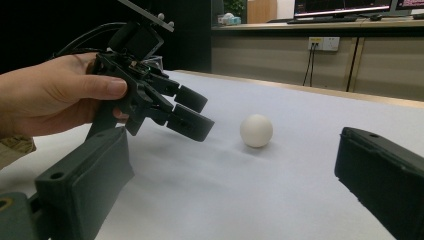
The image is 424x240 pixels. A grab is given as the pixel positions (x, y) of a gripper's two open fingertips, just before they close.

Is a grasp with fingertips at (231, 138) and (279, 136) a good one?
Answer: Yes

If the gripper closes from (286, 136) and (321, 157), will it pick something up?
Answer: No

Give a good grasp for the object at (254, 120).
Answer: [[227, 147], [283, 134]]

